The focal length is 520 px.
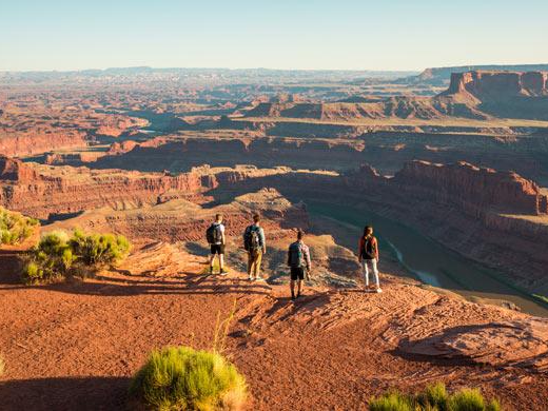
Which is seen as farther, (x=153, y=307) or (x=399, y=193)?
(x=399, y=193)

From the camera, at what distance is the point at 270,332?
12.2 metres

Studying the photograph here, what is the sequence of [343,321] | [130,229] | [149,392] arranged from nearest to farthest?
1. [149,392]
2. [343,321]
3. [130,229]

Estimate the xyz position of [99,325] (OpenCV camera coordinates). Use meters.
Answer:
(-4.18, 2.87, 12.68)

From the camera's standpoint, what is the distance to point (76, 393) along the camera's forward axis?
931 centimetres

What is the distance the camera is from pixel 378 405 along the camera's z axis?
7.88m

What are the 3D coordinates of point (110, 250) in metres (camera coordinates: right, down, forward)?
(-5.29, 1.45, 17.05)

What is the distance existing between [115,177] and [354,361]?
7037 cm

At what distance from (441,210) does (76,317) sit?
61062mm

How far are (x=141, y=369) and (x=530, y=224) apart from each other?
52.1 metres

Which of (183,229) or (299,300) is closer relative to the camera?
(299,300)

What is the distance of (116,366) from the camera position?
10.4 meters

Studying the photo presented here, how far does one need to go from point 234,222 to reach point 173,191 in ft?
71.4

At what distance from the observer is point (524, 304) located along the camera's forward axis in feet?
143

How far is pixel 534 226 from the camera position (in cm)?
5203

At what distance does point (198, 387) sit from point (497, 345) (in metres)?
6.15

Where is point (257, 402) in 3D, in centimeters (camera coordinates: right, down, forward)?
(-28, 339, 898)

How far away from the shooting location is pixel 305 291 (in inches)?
625

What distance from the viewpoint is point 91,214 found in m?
55.7

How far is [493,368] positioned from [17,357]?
9523 mm

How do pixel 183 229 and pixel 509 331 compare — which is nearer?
pixel 509 331

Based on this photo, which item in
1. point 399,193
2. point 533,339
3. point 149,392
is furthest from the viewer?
point 399,193

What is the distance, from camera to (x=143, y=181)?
7682 cm
